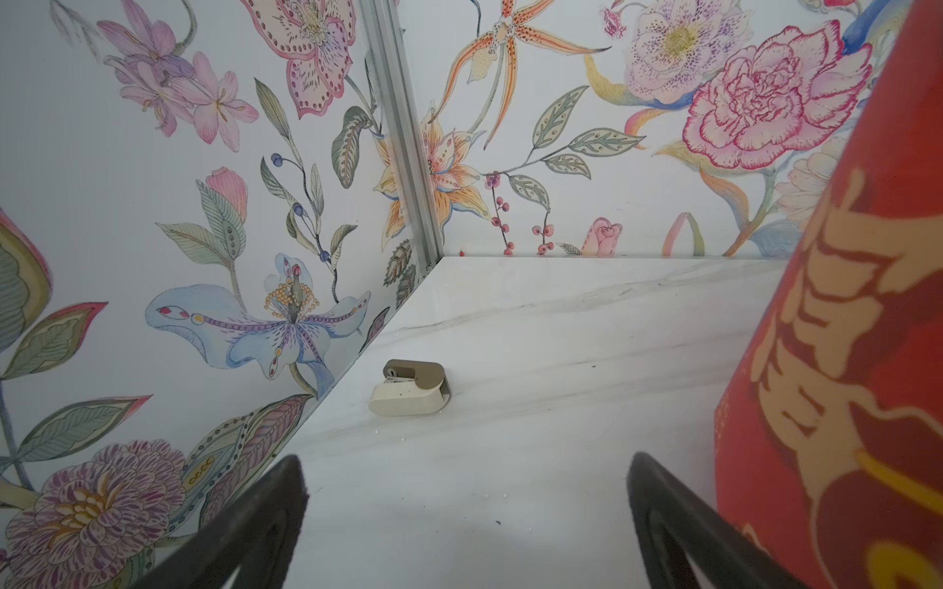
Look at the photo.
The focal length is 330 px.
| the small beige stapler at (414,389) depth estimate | 27.2 centimetres. |
